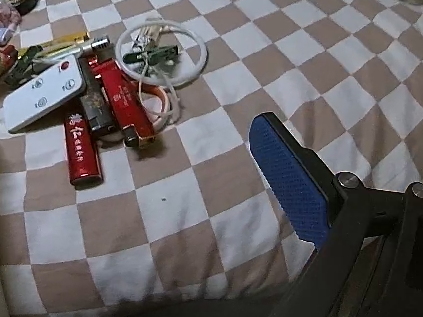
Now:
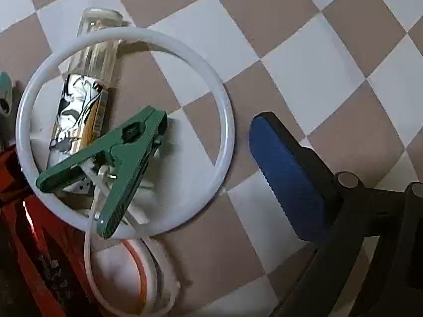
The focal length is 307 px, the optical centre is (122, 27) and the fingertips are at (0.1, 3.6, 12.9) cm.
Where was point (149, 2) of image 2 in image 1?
[173, 17]
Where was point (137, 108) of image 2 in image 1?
[167, 45]
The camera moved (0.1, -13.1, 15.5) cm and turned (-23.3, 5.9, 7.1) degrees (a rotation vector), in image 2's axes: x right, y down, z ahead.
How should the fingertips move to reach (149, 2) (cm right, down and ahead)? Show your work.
Match in image 1: (173, 17)
Lens distortion: small
Without the rotation = (173, 17) rotated by (23.3, -5.9, -7.1) degrees = (134, -121)
Parallax in y = -121 - 2 = -123 px
Pixels from centre = -121 - 27 = -148 px
Depth = (focal length · move down - pixels from centre · move ahead) / parallax = (307 · (-13.1) - (-148) · 15.5) / (-123) = (-4021.7 - (-2294)) / (-123) = -1727.7 / (-123) = 14.0 cm
Right of the camera = (x - centre x) · depth / focal length = (149 - 122) · 14.0 / 307 = 1.2 cm
Down from the camera = (y - centre y) · depth / focal length = (2 - 27) · 14.0 / 307 = -1.1 cm
Offset = (right, down, depth) - fingertips = (1.2, -1.1, 14.0) - (0.1, 3.6, 12.9) = (1.1, -4.7, 1.1) cm
Would the fingertips close on that exact spot? no
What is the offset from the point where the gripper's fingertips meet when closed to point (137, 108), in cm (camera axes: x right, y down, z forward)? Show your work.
Match in image 1: (167, 45)
Lens distortion: small
Without the rotation = (167, 45) rotated by (23.3, -5.9, -7.1) degrees = (130, -88)
Parallax in y = -88 - 108 = -196 px
Pixels from centre = -88 - 27 = -115 px
Depth = (focal length · move down - pixels from centre · move ahead) / parallax = (307 · (-13.1) - (-115) · 15.5) / (-196) = (-4021.7 - (-1782.5)) / (-196) = -2239.2 / (-196) = 11.4 cm
Right of the camera = (x - centre x) · depth / focal length = (137 - 122) · 11.4 / 307 = 0.6 cm
Down from the camera = (y - centre y) · depth / focal length = (108 - 27) · 11.4 / 307 = 3.0 cm
Offset = (right, down, depth) - fingertips = (0.6, 3.0, 11.4) - (0.1, 3.6, 12.9) = (0.5, -0.6, -1.5) cm
Would the fingertips close on that exact spot? yes
